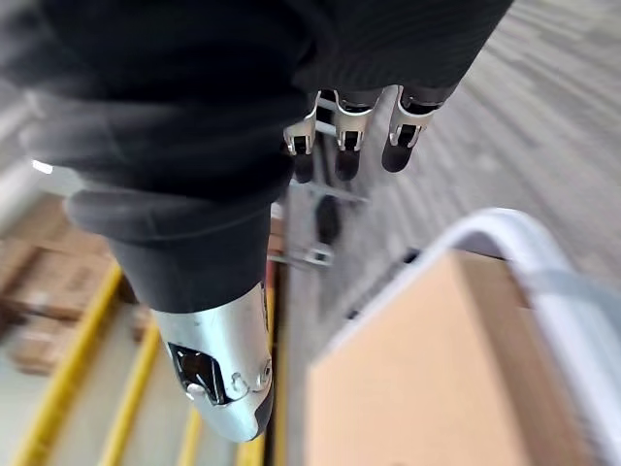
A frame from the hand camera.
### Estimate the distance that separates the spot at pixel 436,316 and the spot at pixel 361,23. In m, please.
0.204

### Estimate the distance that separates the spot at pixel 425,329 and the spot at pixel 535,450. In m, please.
0.088

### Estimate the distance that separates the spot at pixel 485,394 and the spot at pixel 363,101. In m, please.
0.176

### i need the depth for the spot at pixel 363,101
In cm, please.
13.3

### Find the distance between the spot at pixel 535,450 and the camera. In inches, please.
5.9

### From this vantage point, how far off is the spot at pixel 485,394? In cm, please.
17.1

